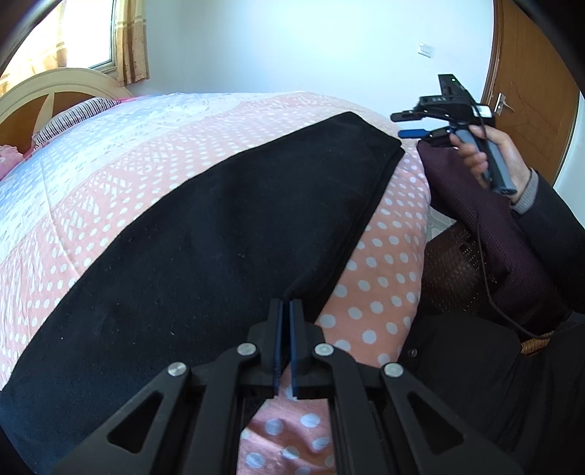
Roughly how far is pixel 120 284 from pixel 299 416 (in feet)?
0.457

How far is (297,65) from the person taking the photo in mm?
1061

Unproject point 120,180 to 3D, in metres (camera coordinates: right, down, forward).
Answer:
(-0.218, -0.091, 0.225)

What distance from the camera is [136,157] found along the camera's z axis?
272 mm

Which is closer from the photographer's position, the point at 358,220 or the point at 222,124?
the point at 358,220

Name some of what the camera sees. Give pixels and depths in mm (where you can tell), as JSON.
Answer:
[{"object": "wooden door", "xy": [530, 91]}, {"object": "pink dotted bedspread", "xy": [384, 263], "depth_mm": 174}, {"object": "striped pillow", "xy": [73, 117]}, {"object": "cream headboard", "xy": [44, 88]}, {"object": "dark maroon cloth", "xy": [475, 216]}]

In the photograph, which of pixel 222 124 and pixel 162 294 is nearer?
pixel 162 294

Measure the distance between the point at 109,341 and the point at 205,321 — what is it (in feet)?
0.214

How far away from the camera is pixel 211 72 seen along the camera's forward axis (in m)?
1.339

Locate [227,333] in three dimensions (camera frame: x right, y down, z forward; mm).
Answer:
(-32, 46, 113)

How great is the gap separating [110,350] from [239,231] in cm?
12.1

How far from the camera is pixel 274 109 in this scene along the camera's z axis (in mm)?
435

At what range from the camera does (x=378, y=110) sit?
1.032 metres

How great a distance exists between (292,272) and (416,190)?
24.7cm

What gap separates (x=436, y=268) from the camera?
1.500 ft

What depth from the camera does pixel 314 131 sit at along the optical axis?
28.3cm

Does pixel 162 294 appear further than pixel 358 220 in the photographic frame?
No

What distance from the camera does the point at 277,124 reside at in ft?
1.121
